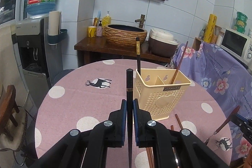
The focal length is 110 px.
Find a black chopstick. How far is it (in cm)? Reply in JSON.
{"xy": [129, 86], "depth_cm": 10.7}
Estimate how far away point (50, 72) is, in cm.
72.5
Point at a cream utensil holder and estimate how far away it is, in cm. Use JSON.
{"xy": [162, 95], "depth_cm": 25.1}
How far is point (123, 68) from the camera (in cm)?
58.0
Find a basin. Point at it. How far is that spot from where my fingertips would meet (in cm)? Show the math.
Where the fingertips would meet: at (129, 103), depth: about 13.1 cm
Basin: at (126, 35), depth: about 77.6 cm
Ahead = object depth - fingertip depth = 77.6 - 13.1 = 64.5 cm
Right of the fingertips: about -2.6 cm
Down from the fingertips: about -32.6 cm
Straight-line distance = sqrt(ahead^2 + right^2 + down^2) = sqrt(64.5^2 + (-2.6)^2 + (-32.6)^2) = 72.3 cm
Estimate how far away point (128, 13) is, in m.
1.060
